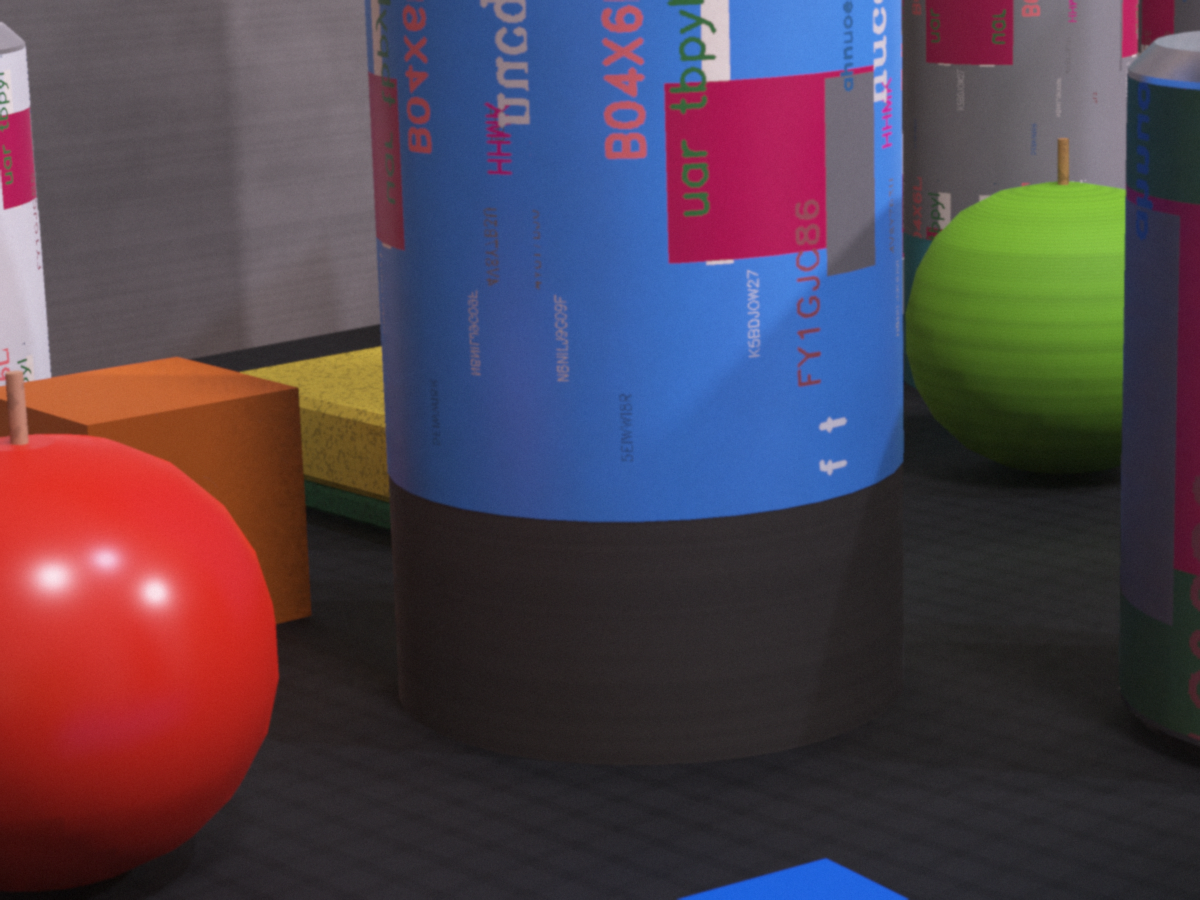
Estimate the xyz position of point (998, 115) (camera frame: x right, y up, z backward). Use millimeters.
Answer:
(99, 83, -672)

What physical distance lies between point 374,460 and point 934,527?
0.120 metres

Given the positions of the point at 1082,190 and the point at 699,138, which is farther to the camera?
the point at 1082,190

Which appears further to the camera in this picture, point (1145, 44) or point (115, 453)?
point (1145, 44)

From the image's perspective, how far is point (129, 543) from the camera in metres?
0.363

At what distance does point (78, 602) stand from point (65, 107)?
532 mm

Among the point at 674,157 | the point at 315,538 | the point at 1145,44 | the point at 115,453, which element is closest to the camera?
the point at 115,453

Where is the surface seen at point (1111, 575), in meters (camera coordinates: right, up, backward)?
(0.100, -0.025, -0.527)

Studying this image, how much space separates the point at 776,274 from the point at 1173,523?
0.237ft

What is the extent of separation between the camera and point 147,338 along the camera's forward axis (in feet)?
2.939

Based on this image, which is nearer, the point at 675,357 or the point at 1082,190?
the point at 675,357

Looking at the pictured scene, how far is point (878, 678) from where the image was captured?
17.59 inches

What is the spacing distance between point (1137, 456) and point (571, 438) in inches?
3.51

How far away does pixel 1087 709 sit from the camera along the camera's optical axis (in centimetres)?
44.9

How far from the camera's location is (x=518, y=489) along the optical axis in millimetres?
423

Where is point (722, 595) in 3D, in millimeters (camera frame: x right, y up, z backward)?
(19, -23, -424)

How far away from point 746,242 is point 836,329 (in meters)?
0.023

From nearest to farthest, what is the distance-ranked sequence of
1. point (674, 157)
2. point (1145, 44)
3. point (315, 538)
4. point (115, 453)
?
point (115, 453), point (674, 157), point (315, 538), point (1145, 44)

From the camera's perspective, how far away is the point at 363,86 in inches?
37.12

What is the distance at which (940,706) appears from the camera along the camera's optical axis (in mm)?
452

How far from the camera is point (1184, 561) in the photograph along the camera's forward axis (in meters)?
0.414

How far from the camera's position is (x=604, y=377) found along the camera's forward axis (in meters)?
0.415

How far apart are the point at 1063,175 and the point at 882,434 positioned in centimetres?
18.0
